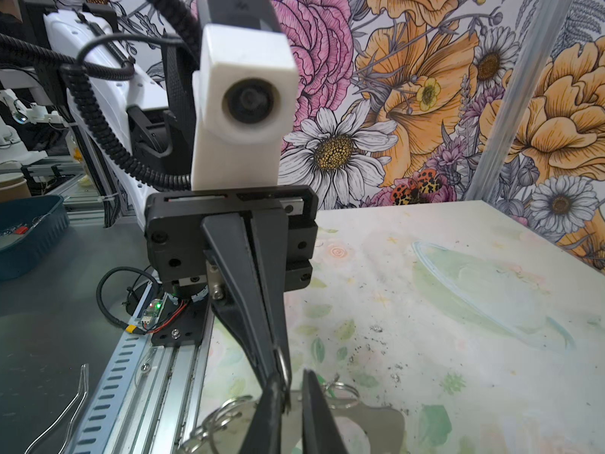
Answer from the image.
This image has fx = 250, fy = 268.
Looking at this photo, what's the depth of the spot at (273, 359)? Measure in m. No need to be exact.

Depth: 0.10 m.

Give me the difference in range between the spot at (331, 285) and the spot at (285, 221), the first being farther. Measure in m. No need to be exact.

By about 0.32 m.

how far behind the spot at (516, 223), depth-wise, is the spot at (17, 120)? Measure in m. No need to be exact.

By about 0.26 m.

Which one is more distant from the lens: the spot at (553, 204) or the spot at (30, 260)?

The spot at (553, 204) is further away.

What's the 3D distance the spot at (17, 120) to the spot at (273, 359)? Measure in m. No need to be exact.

approx 1.38 m

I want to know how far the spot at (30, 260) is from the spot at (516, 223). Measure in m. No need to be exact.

Just about 1.06 m.

